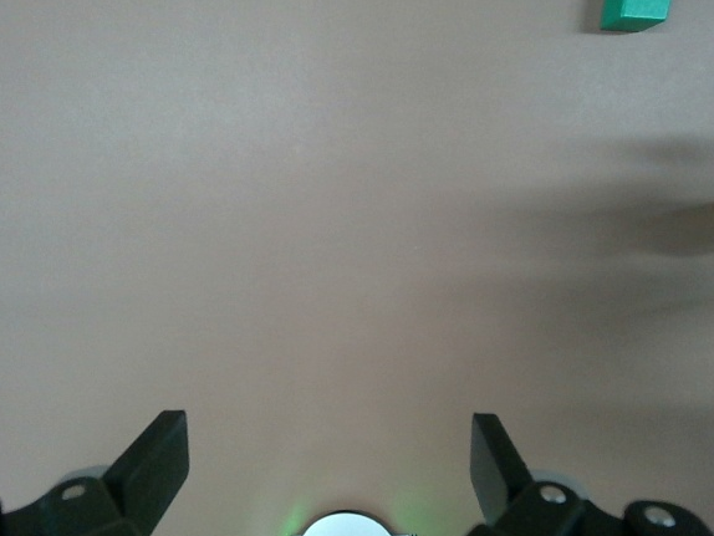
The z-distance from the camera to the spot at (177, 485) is 14.2 centimetres.
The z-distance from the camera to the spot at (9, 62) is 58.5 centimetres.
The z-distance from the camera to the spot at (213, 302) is 64.5 centimetres.
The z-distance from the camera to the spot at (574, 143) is 57.2 centimetres.
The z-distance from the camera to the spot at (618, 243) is 59.8 centimetres.
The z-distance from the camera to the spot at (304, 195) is 60.5 centimetres.
